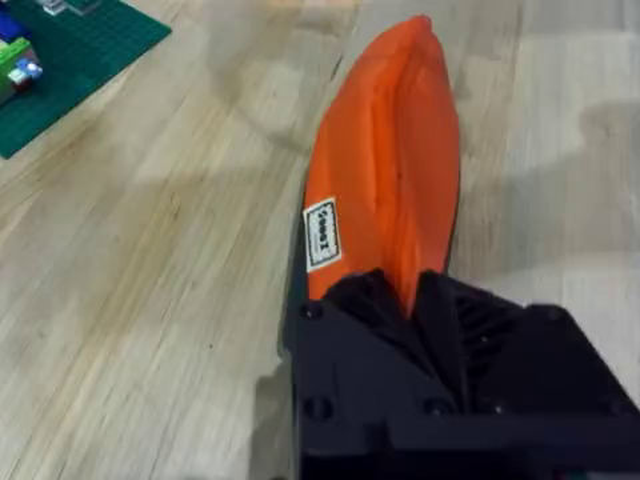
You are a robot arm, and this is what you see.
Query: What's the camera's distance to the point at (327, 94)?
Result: The point at (327, 94) sits about 36.4 centimeters away.
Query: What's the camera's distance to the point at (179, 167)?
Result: The point at (179, 167) sits about 31.1 centimeters away.
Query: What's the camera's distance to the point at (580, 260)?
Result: The point at (580, 260) sits about 32.0 centimeters away.
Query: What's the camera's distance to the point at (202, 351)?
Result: The point at (202, 351) sits about 25.3 centimeters away.
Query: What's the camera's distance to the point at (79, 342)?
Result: The point at (79, 342) sits about 24.5 centimeters away.
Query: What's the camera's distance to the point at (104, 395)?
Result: The point at (104, 395) sits about 23.5 centimeters away.
